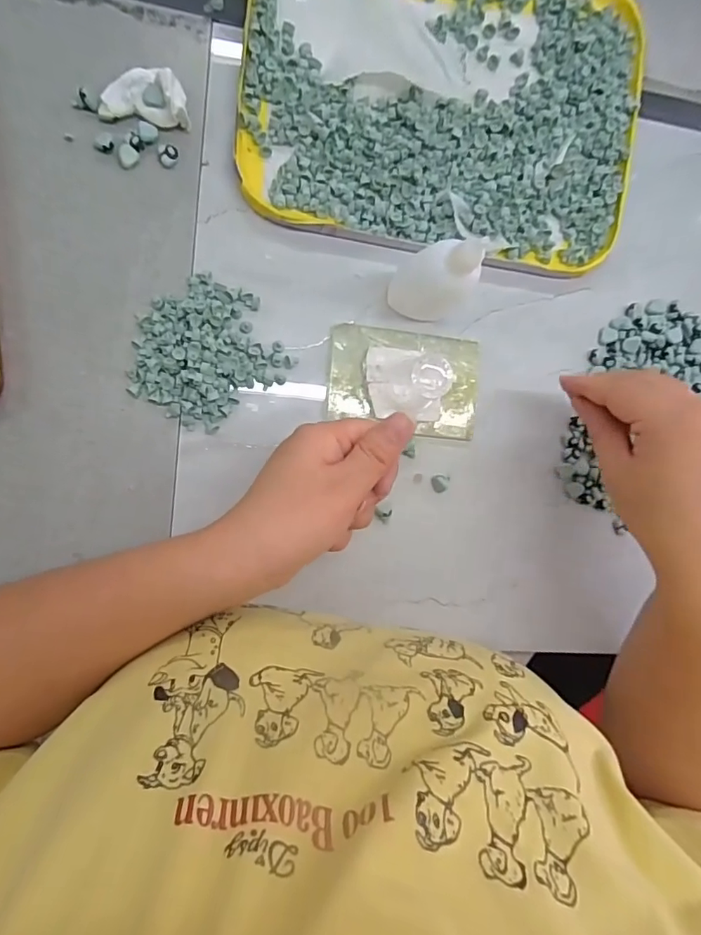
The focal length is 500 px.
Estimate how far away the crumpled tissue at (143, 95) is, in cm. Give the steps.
Edges: (99, 99), (187, 99)
True size ≈ 5.3 cm
Size in pixels = 187 − 99 = 88 px
Depth = focal length × true size ÷ size in pixels = 500 × 5.3 ÷ 88 = 30.1 cm
